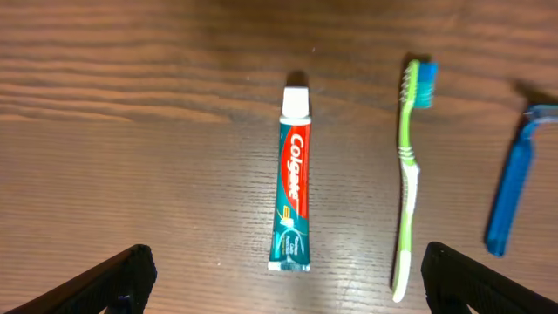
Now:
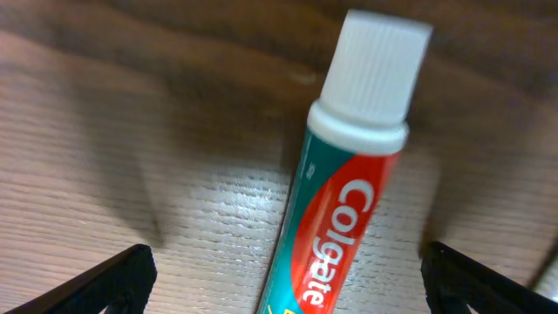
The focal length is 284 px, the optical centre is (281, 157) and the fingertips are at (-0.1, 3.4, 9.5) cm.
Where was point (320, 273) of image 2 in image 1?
[293, 179]
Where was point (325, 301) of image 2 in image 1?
[299, 196]
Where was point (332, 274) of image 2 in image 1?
[298, 179]
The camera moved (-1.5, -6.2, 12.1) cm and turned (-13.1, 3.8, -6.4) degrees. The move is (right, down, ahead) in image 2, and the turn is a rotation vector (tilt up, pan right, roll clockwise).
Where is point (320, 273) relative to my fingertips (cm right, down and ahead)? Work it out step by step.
Same point in image 1: (293, 179)
Lens distortion: small
Corrected for the turn = (293, 179) rotated by (13.1, -3.8, 6.4) degrees = (275, 114)
Shift in y = 114 - 273 = -159 px
Pixels from centre = 114 - 157 = -43 px
Depth = (focal length * move down - pixels from centre * move ahead) / shift = (284 * (-6.2) - (-43) * 12.1) / (-159) = (-1760.8 - (-520.3)) / (-159) = -1240.5 / (-159) = 7.8 cm
Right of the camera = (x - centre x) * depth / focal length = (320 - 281) * 7.8 / 284 = 1.1 cm
Down from the camera = (y - centre y) * depth / focal length = (273 - 157) * 7.8 / 284 = 3.2 cm
From the fingertips = (right, down, depth) - fingertips = (1.1, 3.2, 7.8) - (-0.1, 3.4, 9.5) = (1.2, -0.2, -1.7) cm
Between the fingers? yes
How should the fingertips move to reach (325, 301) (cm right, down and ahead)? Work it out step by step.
Same point in image 1: (299, 196)
Lens distortion: small
Corrected for the turn = (299, 196) rotated by (13.1, -3.8, 6.4) degrees = (279, 132)
Shift in y = 132 - 301 = -169 px
Pixels from centre = 132 - 157 = -25 px
Depth = (focal length * move down - pixels from centre * move ahead) / shift = (284 * (-6.2) - (-25) * 12.1) / (-169) = (-1760.8 - (-302.5)) / (-169) = -1458.3 / (-169) = 8.6 cm
Right of the camera = (x - centre x) * depth / focal length = (325 - 281) * 8.6 / 284 = 1.3 cm
Down from the camera = (y - centre y) * depth / focal length = (301 - 157) * 8.6 / 284 = 4.4 cm
From the fingertips = (right, down, depth) - fingertips = (1.3, 4.4, 8.6) - (-0.1, 3.4, 9.5) = (1.4, 1.0, -0.9) cm
Between the fingers? yes
